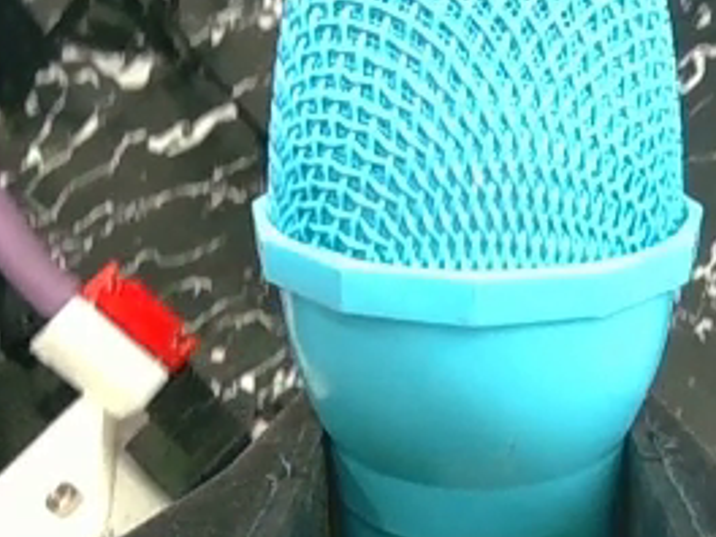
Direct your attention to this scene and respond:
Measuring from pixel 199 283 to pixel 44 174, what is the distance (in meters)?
0.105

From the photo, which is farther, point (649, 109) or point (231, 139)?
point (231, 139)

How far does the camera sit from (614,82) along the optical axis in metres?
0.105

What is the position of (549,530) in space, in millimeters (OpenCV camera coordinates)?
(21, 29, 117)

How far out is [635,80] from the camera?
10.6 cm

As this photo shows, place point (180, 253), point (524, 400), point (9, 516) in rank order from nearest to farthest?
point (524, 400) → point (9, 516) → point (180, 253)

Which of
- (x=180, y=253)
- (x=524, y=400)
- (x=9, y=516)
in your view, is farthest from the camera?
(x=180, y=253)

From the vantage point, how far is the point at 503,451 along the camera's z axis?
110mm

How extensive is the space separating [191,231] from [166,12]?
12.5 centimetres

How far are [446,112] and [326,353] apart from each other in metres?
0.028

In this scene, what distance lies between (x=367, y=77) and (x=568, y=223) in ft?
0.080

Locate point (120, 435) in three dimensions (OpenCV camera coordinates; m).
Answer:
(-0.038, 0.027, 0.178)

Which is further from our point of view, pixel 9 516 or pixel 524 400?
pixel 9 516

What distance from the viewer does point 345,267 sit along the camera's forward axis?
103mm

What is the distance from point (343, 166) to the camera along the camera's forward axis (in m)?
0.108

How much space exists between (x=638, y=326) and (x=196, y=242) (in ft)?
1.561

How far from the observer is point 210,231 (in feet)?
1.871

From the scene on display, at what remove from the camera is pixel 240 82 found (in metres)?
0.597

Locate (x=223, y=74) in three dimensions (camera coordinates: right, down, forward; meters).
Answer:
(-0.072, -0.106, 0.598)

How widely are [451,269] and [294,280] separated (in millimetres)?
17

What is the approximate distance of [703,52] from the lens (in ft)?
1.909

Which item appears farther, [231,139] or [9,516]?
[231,139]

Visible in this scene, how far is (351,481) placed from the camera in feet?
0.395
